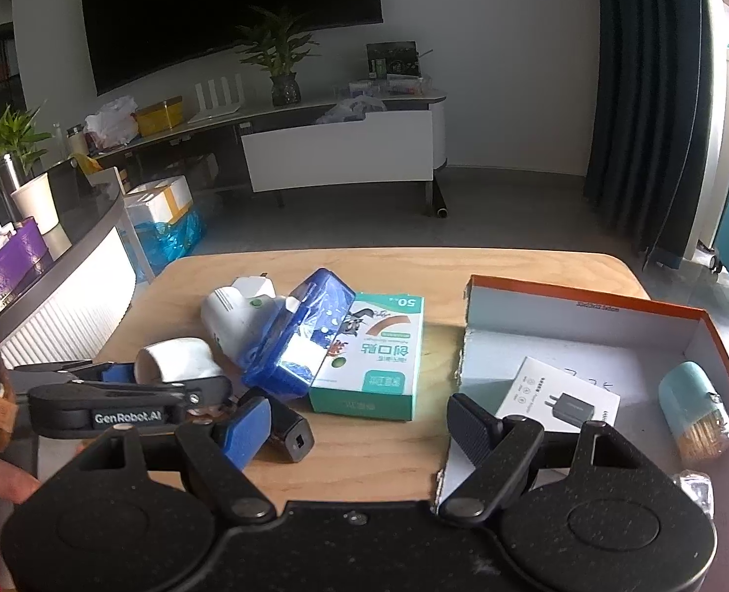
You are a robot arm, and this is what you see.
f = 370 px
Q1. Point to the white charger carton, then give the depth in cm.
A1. <562, 397>, 19.1 cm

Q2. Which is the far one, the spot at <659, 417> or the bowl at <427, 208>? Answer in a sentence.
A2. I don't see any bowl in this image.

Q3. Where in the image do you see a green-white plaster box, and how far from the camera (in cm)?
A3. <375, 358>, 23.4 cm

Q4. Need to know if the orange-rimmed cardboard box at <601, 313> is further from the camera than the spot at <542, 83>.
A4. No

